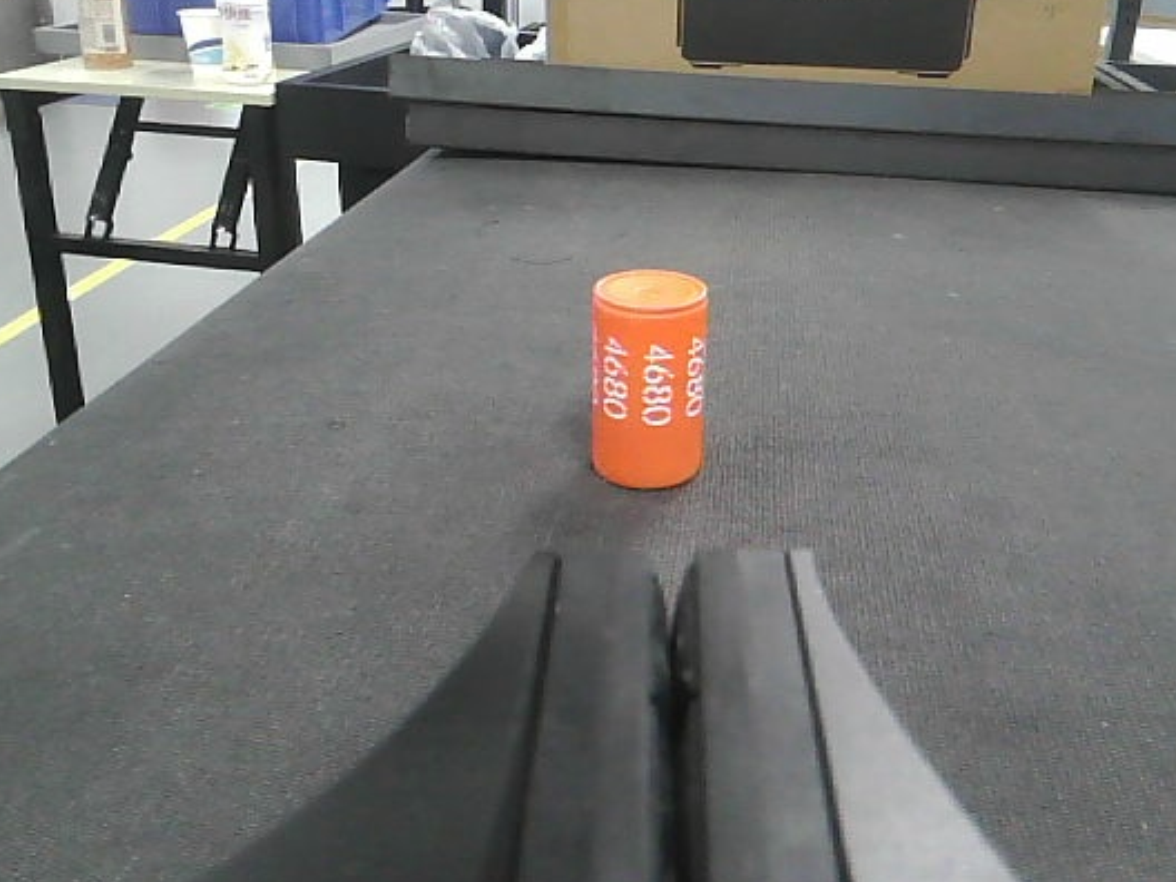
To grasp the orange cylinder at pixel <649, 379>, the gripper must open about 0.044 m.
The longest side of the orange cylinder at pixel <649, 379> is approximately 0.088 m.
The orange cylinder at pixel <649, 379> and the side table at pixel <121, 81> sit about 1.274 m from each other.
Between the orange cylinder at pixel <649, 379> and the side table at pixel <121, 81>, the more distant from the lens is the side table.
